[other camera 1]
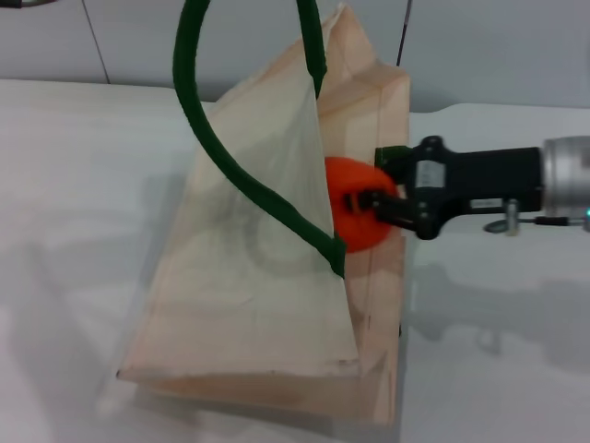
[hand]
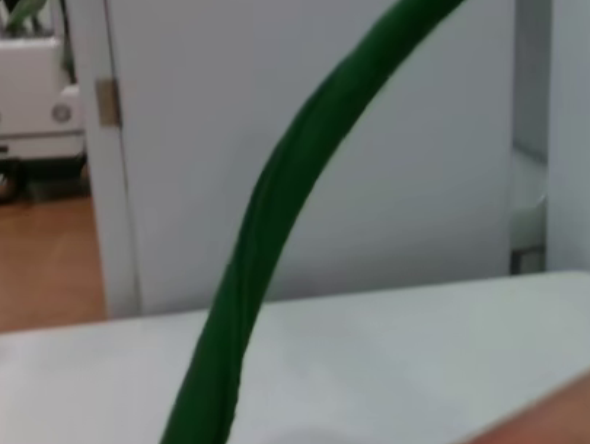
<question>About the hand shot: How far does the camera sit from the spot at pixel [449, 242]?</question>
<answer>~865 millimeters</answer>
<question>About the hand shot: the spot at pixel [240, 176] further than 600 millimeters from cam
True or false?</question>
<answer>true</answer>
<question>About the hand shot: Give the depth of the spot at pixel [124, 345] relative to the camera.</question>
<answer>~755 millimeters</answer>
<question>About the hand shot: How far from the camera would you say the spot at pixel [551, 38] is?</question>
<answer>~874 millimeters</answer>
